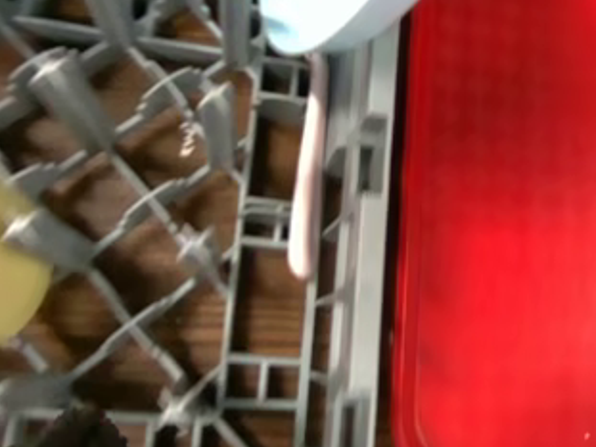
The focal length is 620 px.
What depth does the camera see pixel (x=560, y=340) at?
~309 mm.
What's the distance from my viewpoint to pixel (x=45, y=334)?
~291 mm.
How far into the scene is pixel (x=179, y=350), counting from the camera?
~293 mm.
